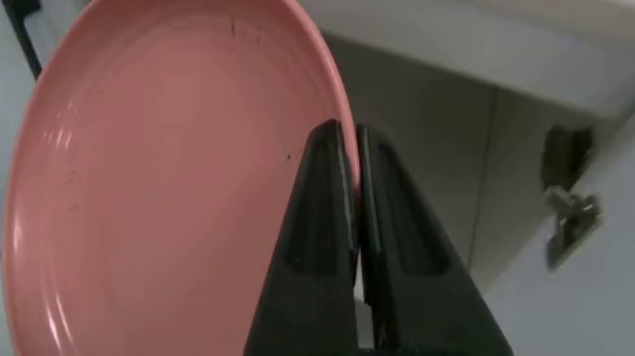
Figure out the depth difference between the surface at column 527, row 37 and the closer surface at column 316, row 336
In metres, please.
approx. 0.124 metres

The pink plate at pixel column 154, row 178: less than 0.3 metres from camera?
yes

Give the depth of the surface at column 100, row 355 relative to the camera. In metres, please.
approx. 0.171 metres

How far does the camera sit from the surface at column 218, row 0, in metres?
approx. 0.151 metres

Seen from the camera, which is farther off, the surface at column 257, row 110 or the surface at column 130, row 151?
the surface at column 130, row 151

